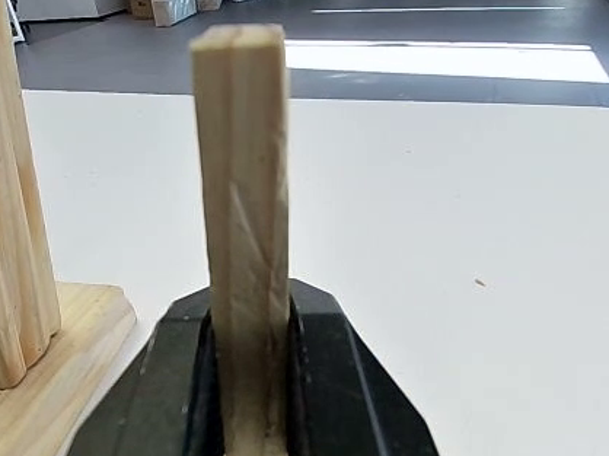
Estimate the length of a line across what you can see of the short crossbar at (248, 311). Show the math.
Physical size ≈ 1.2 cm
Edge pixels: (212, 314), (289, 308)
Apparent size = √((289 - 212)² + (314 - 308)²) = 77 px
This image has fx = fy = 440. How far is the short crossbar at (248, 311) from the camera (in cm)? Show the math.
Distance from the camera = focal length · physical size / apparent size = 440 · 1.2 / 77 = 6.9 cm
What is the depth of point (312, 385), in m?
0.062
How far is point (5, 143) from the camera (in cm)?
14.4
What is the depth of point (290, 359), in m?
0.072
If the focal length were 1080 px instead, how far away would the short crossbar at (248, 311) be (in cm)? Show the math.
Distance from the camera = focal length · physical size / apparent size = 1080 · 1.2 / 77 = 16.8 cm
